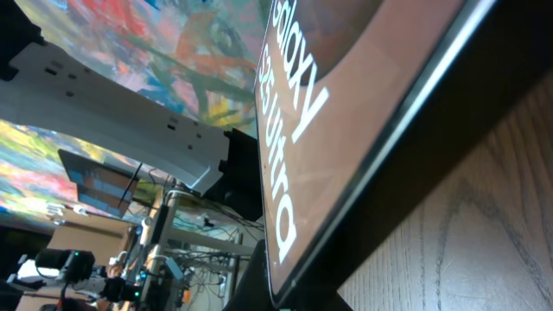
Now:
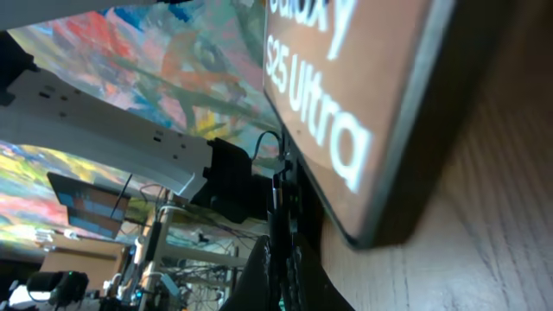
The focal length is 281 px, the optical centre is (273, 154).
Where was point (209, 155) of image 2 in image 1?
[226, 147]
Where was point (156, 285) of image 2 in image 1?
[160, 266]
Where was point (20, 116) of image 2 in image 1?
[21, 95]
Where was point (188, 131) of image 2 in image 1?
[201, 117]
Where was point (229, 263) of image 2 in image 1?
[233, 250]
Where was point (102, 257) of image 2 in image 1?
[109, 234]
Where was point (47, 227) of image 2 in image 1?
[58, 202]
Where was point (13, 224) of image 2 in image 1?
[25, 196]
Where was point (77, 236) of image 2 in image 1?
[86, 212]
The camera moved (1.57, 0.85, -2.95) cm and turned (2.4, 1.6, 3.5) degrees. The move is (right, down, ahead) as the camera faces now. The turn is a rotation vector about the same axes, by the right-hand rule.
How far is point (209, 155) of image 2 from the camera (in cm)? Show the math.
In image 1: (226, 147)
Lens distortion: small
With the camera's turn undone = (226, 147) rotated by (-2.4, -1.6, -3.5) degrees = (218, 162)
Shift in x = 218 − 209 = 9 px, too small to triangulate
Depth by eye ≈ 34.4 cm
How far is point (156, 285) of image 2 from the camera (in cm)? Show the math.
In image 1: (160, 266)
Lens distortion: small
With the camera's turn undone = (160, 266) rotated by (-2.4, -1.6, -3.5) degrees = (156, 288)
Shift in y = 288 − 285 = 3 px, too small to triangulate
Depth by eye ≈ 125.1 cm
